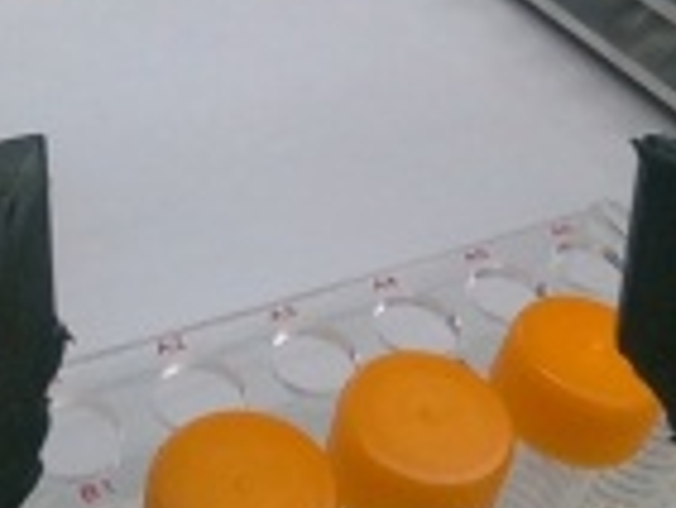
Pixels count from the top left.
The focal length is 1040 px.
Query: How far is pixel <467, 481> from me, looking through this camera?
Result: About 11.8 cm
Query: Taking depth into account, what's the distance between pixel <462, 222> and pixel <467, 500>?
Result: About 23.6 cm
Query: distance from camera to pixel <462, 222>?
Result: About 35.0 cm
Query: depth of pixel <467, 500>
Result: About 11.9 cm
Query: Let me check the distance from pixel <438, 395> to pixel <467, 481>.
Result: About 1.1 cm
